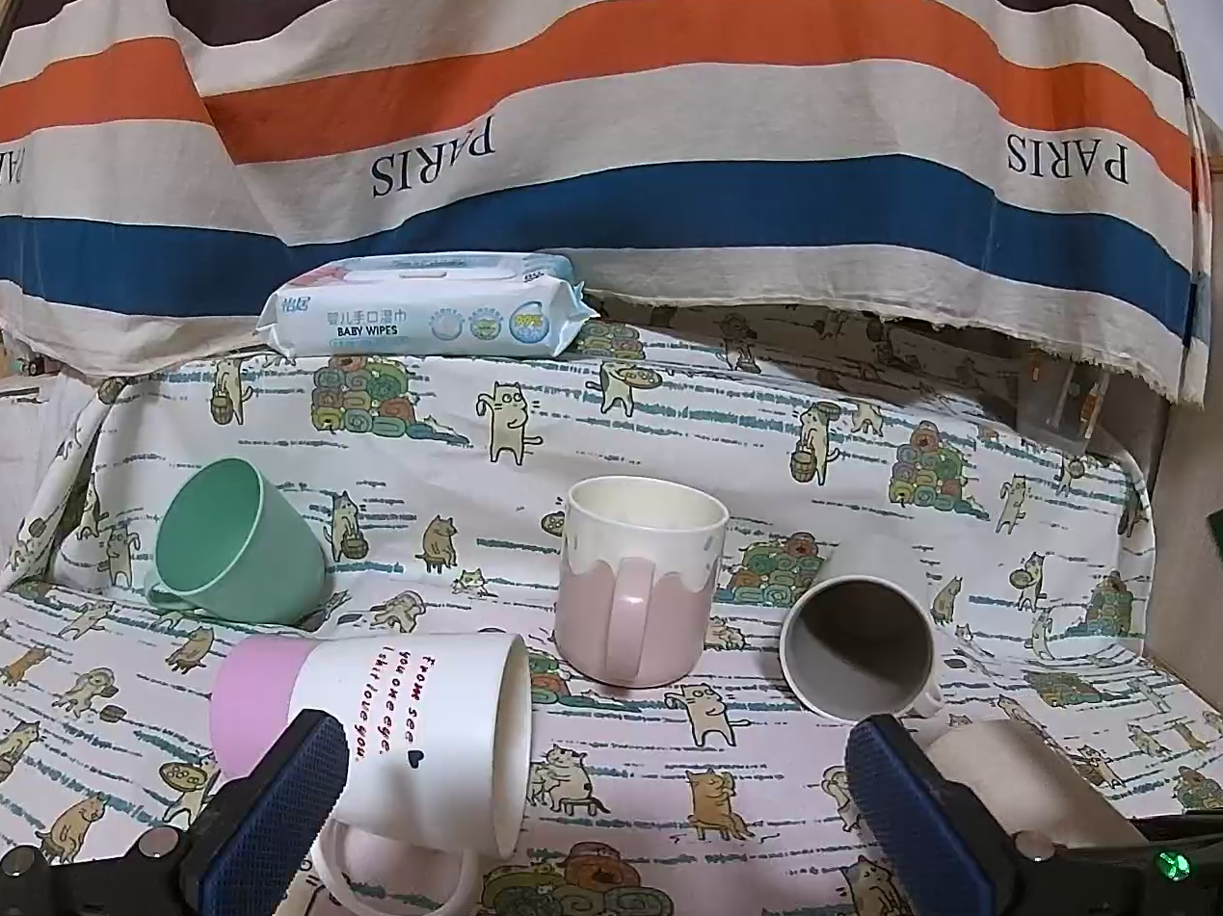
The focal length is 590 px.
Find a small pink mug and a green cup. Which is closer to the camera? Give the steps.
Small pink mug: at (641, 541), depth ≈ 26.7 cm
Green cup: at (277, 572), depth ≈ 31.1 cm
Depths: 26.7 < 31.1
Closer: small pink mug
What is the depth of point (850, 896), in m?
0.181
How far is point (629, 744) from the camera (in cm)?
26.3
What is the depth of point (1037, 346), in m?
0.360
